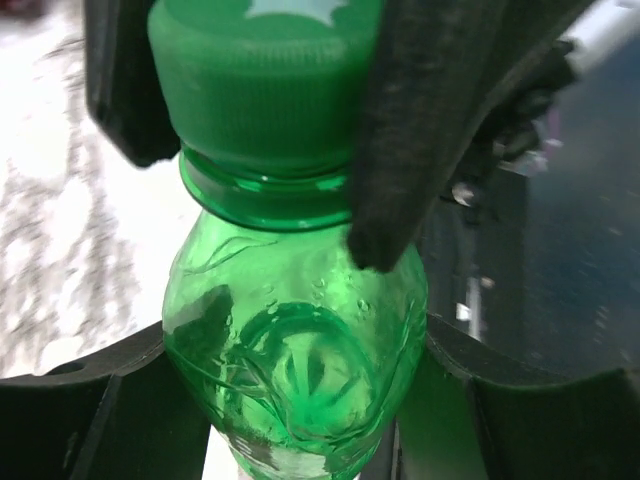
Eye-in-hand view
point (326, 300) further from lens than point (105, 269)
No
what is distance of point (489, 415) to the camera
Depth: 5.5 cm.
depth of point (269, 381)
8.0 cm, roughly.
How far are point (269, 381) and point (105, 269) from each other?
~31.2 cm
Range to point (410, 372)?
9.3 cm, roughly.
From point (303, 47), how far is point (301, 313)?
Close to 5.0 cm.
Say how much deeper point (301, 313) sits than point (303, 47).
3.6 cm, approximately.
